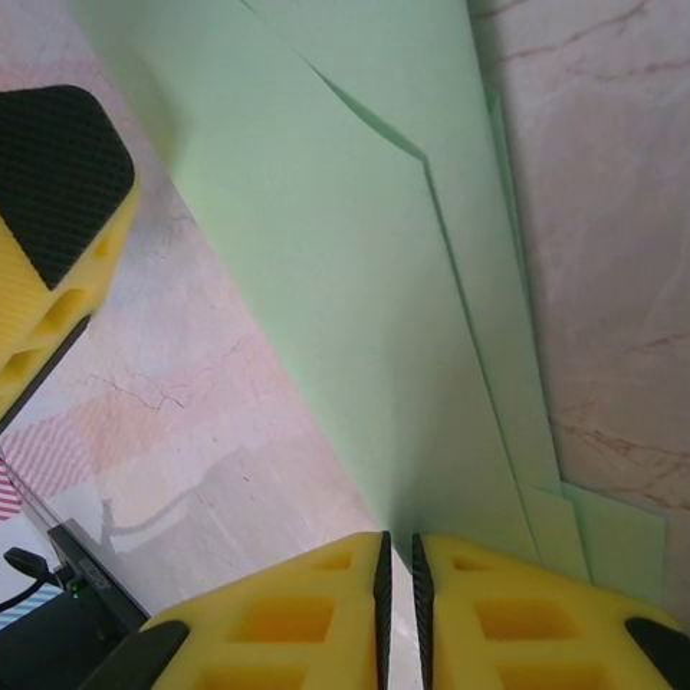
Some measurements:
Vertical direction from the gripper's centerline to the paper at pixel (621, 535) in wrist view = up
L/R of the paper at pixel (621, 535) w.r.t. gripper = right
